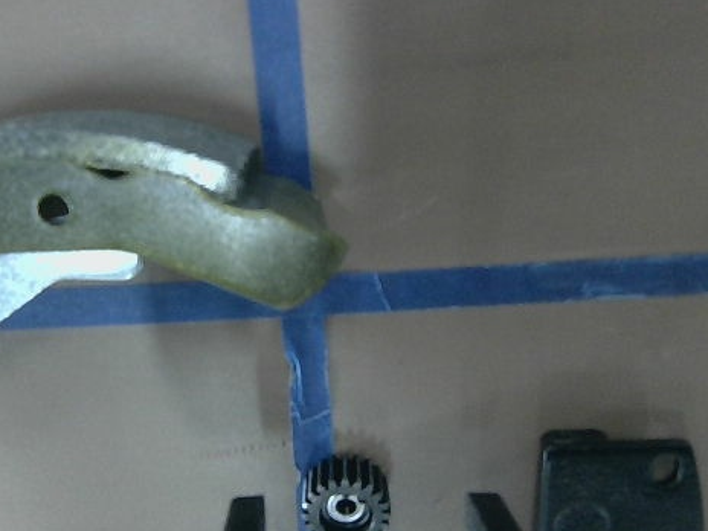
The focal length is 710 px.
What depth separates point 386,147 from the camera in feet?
0.509

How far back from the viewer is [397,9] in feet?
0.481

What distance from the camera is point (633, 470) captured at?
0.171m

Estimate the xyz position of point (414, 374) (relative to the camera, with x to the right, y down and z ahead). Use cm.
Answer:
(1.5, 2.7, 17.2)

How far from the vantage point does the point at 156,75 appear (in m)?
0.148

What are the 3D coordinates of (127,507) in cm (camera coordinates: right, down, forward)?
(-5.9, 6.3, 18.1)

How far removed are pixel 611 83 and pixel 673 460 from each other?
0.293 ft

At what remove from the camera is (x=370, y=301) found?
166mm

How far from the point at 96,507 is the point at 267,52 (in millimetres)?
123

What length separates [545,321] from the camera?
16.9 cm

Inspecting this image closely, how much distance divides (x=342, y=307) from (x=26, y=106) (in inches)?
3.25

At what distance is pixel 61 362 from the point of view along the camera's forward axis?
16.7 centimetres

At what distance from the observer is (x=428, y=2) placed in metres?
0.146

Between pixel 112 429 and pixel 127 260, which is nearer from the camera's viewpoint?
pixel 127 260

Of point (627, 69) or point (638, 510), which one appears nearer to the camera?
point (627, 69)

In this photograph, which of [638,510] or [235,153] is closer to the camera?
[235,153]

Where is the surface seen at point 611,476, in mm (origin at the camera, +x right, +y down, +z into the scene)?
(61, 50, 171)

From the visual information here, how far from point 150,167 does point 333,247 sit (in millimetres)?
39

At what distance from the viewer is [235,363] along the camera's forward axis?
170 mm

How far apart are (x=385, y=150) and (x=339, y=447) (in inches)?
2.97
